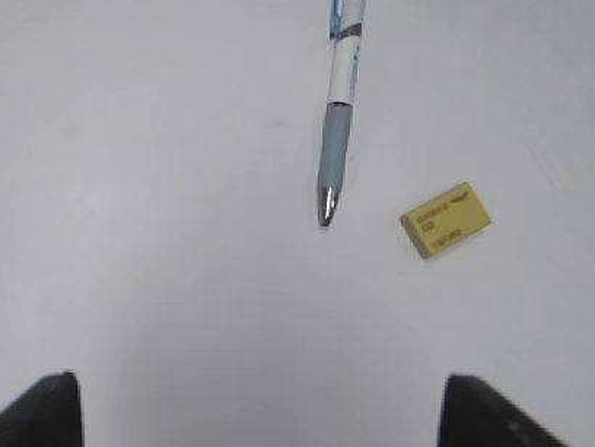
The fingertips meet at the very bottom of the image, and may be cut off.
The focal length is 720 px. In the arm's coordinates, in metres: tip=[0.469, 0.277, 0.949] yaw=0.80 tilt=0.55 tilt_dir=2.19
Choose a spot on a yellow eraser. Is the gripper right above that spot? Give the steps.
Yellow eraser: at (446, 216)
Where the gripper would land: (201, 384)
Error right in the image ≈ 0.102 m
Error up in the image ≈ 0.070 m
Image right, in the arm's axes = (cos(yaw), sin(yaw)) = (cos(0.80), sin(0.80)) = (0.697, 0.717)
Image up, in the arm's axes = (-sin(yaw), cos(yaw)) = (-0.717, 0.697)
Move = error right * image right + error up * image up = 0.102 * (0.697, 0.717) + 0.070 * (-0.717, 0.697) = (0.021, 0.122) m
Goal = tip + move = (0.469, 0.277) + (0.021, 0.122) = (0.490, 0.399) m
Length of the move = sqrt(0.021^2 + 0.122^2) = 0.124 m
Lined up (within 0.02 m)? 0.124 >= 0.02, so no
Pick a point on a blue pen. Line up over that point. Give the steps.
Blue pen: at (341, 63)
Where the gripper would land: (201, 384)
Error right in the image ≈ 0.059 m
Error up in the image ≈ 0.138 m
Image right, in the arm's axes = (cos(yaw), sin(yaw)) = (cos(0.80), sin(0.80)) = (0.697, 0.717)
Image up, in the arm's axes = (-sin(yaw), cos(yaw)) = (-0.717, 0.697)
Move = error right * image right + error up * image up = 0.059 * (0.697, 0.717) + 0.138 * (-0.717, 0.697) = (-0.058, 0.138) m
Goal = tip + move = (0.469, 0.277) + (-0.058, 0.138) = (0.411, 0.415) m
Length of the move = sqrt((-0.058)^2 + 0.138^2) = 0.150 m
Lined up before moving (within 0.02 m)? 0.150 >= 0.02, so no
